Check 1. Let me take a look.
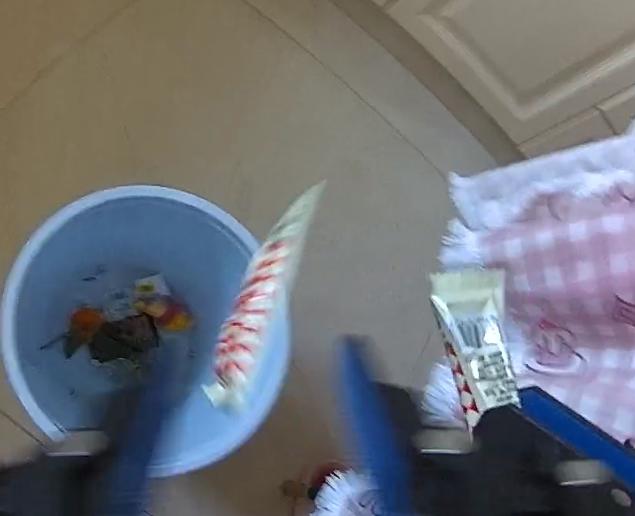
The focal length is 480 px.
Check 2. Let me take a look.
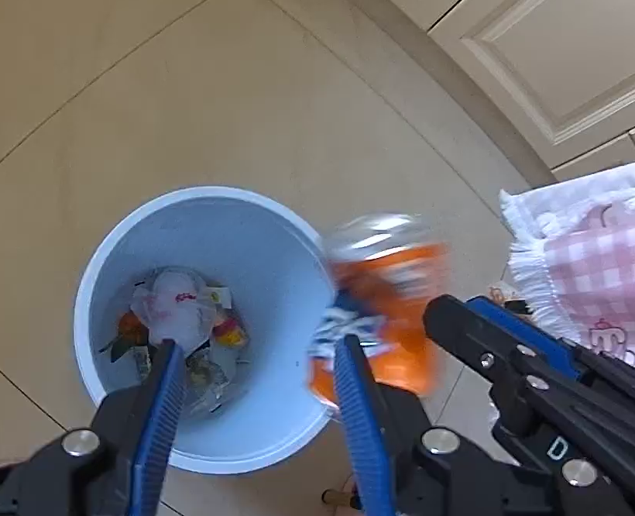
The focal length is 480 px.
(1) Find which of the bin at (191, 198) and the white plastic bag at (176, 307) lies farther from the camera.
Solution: The white plastic bag
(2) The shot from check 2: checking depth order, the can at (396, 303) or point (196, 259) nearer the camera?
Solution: The can at (396, 303)
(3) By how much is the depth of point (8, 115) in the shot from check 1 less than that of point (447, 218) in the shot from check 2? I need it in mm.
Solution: 334 millimeters
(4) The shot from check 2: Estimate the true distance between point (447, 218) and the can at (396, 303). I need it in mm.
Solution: 733 millimeters
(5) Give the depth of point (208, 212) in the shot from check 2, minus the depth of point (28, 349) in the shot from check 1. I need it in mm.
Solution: 75 millimeters
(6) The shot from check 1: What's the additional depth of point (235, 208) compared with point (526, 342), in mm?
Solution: 370 millimeters
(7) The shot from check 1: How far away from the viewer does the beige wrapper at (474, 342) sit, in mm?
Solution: 142 millimeters
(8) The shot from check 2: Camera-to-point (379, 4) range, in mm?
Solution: 897 millimeters
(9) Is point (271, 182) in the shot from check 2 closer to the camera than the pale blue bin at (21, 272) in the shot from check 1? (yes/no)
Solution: No
